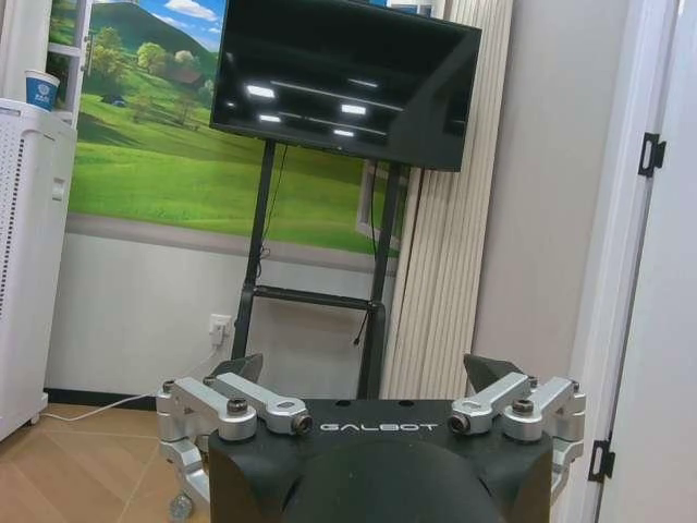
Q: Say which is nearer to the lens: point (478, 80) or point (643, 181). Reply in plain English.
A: In this photo, of point (478, 80) and point (643, 181), the one closer to the camera is point (643, 181).
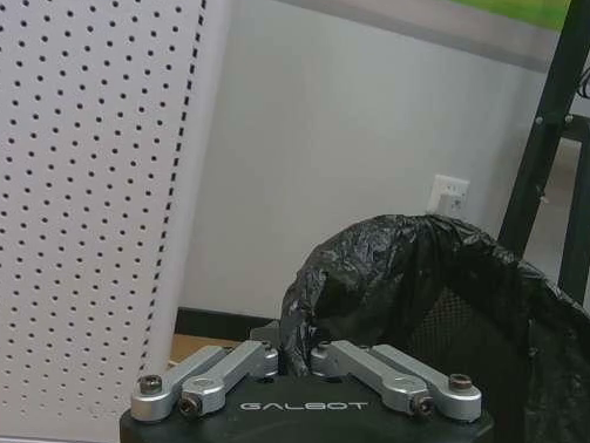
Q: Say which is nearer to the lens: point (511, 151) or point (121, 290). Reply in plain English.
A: In this photo, of point (511, 151) and point (121, 290), the one closer to the camera is point (121, 290).
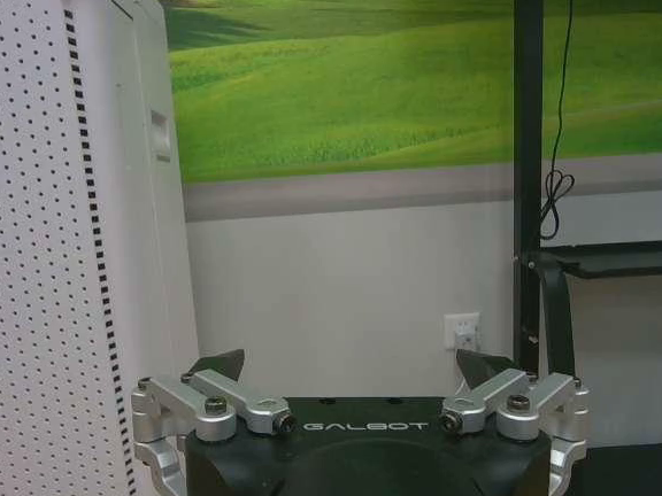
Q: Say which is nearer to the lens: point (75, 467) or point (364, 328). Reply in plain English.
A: In this photo, of point (75, 467) and point (364, 328), the one closer to the camera is point (75, 467).
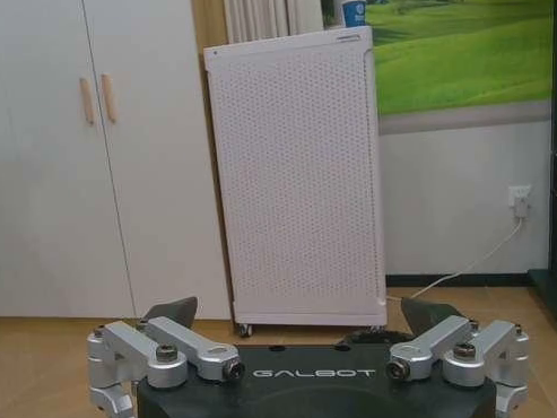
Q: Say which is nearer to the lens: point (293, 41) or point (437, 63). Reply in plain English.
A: In this photo, of point (293, 41) and point (437, 63), the one closer to the camera is point (293, 41).
